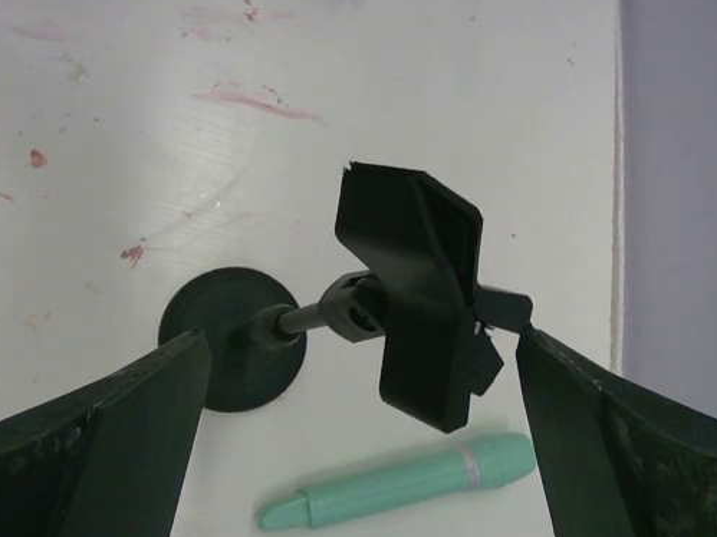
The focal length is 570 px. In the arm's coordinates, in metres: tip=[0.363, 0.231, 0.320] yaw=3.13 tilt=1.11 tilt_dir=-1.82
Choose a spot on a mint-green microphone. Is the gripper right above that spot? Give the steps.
Mint-green microphone: at (490, 461)
Going straight down, the gripper lands at: (197, 367)
Gap right in the picture ≈ 0.230 m
Gap up in the picture ≈ -0.077 m
Picture right, in the arm's axes = (cos(yaw), sin(yaw)) = (cos(3.13), sin(3.13)) = (-1.000, 0.012)
Picture up, in the arm's axes = (-sin(yaw), cos(yaw)) = (-0.012, -1.000)
Move = gap right × picture right + gap up × picture up = 0.230 × (-1.000, 0.012) + (-0.077) × (-0.012, -1.000) = (-0.229, 0.080) m
Target = tip + move = (0.363, 0.231) + (-0.229, 0.080) = (0.134, 0.311) m
Distance to move = √((-0.229)² + 0.080²) = 0.243 m
Lined up (within 0.02 m)? 0.243 ≥ 0.02, so no
